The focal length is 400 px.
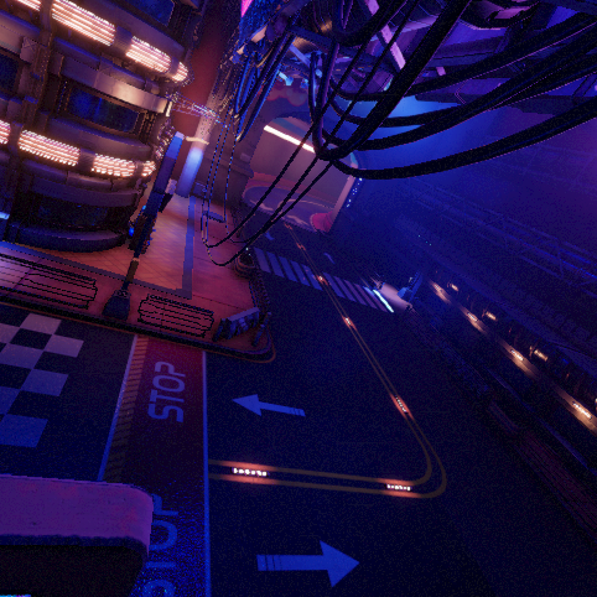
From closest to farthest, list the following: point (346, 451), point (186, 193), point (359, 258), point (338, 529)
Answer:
point (338, 529)
point (346, 451)
point (186, 193)
point (359, 258)

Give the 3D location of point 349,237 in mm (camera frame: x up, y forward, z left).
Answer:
(6992, 43876, -5930)

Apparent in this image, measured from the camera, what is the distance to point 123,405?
12.4 meters

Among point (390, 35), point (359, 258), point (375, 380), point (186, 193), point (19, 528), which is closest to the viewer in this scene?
point (19, 528)

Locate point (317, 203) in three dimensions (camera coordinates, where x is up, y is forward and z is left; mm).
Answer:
(17782, 72658, -3822)

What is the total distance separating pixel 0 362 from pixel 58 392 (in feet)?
6.02

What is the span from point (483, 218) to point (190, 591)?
30522 millimetres

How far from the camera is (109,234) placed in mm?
20080

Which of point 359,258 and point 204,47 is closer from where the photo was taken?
point 204,47

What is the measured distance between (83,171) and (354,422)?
15533mm

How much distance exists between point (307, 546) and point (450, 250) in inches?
1134

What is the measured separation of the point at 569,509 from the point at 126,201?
81.2ft

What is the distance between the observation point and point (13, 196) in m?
16.2

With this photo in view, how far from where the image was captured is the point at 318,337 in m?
22.3

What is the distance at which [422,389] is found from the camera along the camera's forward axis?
2216 centimetres

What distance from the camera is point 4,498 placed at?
1.64 meters

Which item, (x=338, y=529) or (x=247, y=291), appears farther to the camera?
(x=247, y=291)

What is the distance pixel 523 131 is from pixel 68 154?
17122mm

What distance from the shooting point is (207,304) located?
1972 centimetres

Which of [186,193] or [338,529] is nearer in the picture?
[338,529]

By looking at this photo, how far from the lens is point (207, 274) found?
2279 cm

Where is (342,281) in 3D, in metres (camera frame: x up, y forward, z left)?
(1.54, 34.14, -3.94)

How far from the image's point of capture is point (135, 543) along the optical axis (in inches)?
66.9
